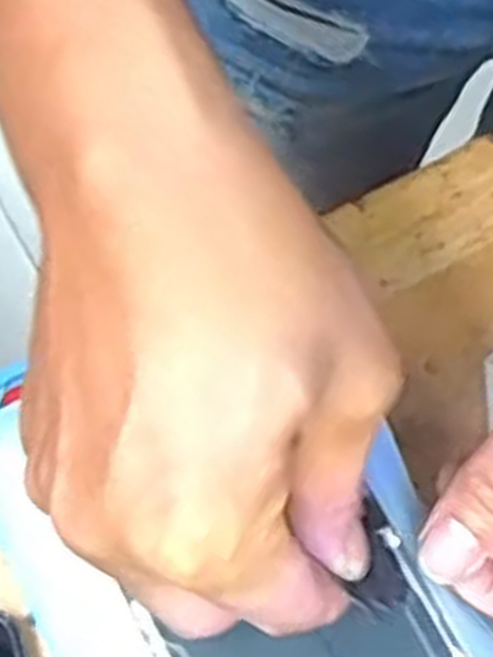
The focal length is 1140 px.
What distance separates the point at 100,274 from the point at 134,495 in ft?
0.153

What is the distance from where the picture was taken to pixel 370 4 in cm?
57.1

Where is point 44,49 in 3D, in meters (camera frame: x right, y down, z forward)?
(-0.041, -0.057, 0.241)

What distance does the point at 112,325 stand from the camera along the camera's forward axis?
237 millimetres

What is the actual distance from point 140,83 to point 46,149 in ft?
0.082

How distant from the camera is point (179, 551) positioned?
0.755 ft

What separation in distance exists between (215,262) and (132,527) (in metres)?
0.057

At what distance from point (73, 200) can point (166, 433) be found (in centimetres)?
5.3

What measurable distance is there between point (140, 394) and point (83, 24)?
0.076m

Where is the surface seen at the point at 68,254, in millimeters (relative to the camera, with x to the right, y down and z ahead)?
(-38, -16, 247)

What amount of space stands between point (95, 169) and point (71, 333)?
0.036m

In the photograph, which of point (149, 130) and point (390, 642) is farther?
point (390, 642)

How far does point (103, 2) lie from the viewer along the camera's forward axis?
24.0cm

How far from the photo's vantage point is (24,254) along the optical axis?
1236 millimetres

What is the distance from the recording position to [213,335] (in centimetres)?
23.3

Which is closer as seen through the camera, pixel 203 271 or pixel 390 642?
pixel 203 271

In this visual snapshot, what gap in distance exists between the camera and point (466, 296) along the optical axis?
503 mm

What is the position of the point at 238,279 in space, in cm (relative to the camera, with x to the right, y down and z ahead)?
(-0.2, -1.0, 23.5)

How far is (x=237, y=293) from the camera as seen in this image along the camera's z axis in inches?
9.23

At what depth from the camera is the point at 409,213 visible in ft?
1.688
